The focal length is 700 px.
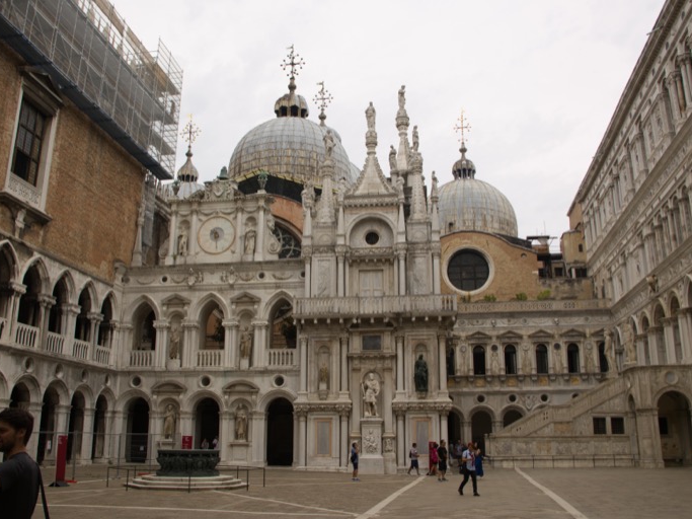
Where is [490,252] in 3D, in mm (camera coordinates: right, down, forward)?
(9867, -450, 47785)

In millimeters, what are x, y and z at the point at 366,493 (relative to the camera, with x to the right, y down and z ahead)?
(549, 6302, 19009)

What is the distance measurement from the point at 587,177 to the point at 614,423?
2024cm

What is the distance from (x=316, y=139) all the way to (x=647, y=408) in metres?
29.4

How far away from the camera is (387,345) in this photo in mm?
31111

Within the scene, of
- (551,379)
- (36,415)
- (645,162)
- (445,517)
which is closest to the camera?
(445,517)

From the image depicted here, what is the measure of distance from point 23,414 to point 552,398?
38.0 meters

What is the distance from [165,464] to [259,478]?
558 cm

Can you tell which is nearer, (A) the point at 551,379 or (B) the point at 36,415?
(B) the point at 36,415

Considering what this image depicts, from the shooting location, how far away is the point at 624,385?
1187 inches

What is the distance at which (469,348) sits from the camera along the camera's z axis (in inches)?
1622

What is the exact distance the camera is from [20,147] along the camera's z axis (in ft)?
90.1

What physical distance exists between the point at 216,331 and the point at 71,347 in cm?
1119

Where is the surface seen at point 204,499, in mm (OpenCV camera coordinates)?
(-3319, 5611, 16568)

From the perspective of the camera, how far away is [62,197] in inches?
1166

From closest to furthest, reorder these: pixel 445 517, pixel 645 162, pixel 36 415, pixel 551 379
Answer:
pixel 445 517
pixel 36 415
pixel 645 162
pixel 551 379

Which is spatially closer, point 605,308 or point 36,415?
point 36,415

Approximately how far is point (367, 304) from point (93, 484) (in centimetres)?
1384

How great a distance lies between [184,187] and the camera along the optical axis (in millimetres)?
66307

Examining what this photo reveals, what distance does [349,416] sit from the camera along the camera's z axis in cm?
3057

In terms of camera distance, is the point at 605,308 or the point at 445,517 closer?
the point at 445,517

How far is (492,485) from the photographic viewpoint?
20.9 meters

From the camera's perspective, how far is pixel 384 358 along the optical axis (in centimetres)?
3102
